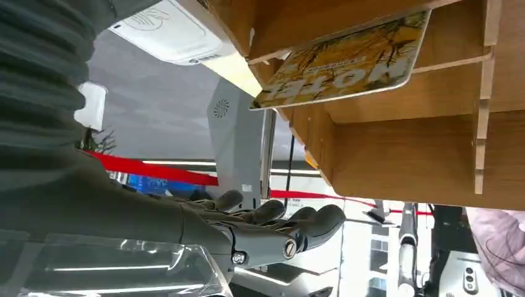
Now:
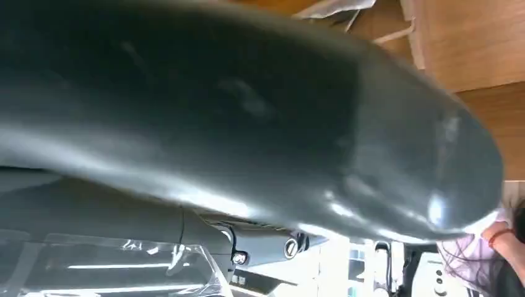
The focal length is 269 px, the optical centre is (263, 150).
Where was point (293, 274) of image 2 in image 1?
[314, 263]
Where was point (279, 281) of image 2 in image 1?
[301, 270]
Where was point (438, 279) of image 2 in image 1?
[468, 277]
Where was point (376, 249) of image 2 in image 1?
[402, 244]
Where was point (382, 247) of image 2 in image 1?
[408, 242]
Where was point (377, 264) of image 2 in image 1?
[403, 259]
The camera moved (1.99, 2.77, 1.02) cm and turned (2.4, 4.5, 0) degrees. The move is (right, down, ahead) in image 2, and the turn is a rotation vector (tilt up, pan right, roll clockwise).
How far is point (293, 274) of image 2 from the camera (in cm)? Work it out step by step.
Same point in image 1: (314, 263)
Lens distortion: small
Corrected for the turn = (314, 263) rotated by (-2.4, -4.5, 0) degrees = (293, 275)
Parallax in y = 275 - 274 = 1 px, too small to triangulate
Depth by eye ~ 491.6 cm
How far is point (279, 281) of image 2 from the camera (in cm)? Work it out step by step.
Same point in image 1: (301, 270)
Lens distortion: small
Corrected for the turn = (301, 270) rotated by (-2.4, -4.5, 0) degrees = (280, 283)
Parallax in y = 283 - 281 = 2 px, too small to triangulate
Depth by eye ~ 493.0 cm
